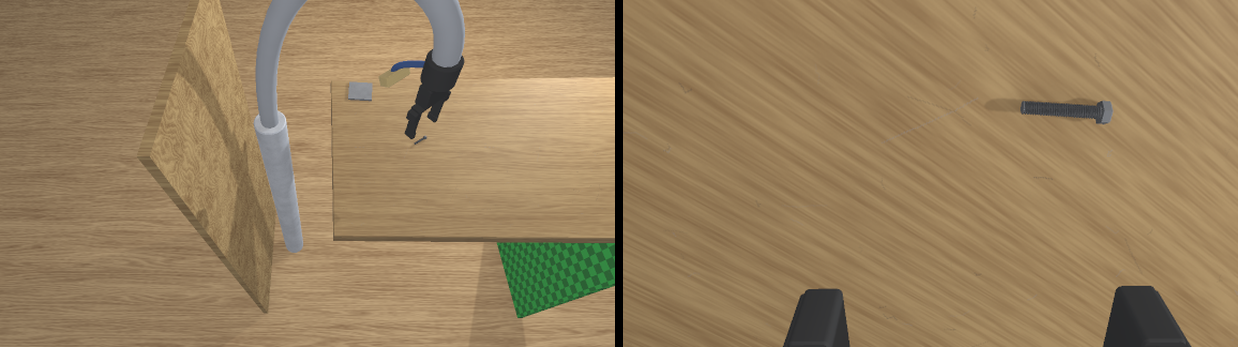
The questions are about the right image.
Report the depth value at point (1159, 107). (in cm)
Maybe 21.0 cm.
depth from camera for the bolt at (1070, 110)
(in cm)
Its depth is about 20.2 cm.
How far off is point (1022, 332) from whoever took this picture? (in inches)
That's 10.9 in.
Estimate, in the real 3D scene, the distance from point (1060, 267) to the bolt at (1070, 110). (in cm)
9.3 cm or so.
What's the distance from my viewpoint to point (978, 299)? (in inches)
Approximately 10.3 in.
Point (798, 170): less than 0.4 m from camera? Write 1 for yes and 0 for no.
1
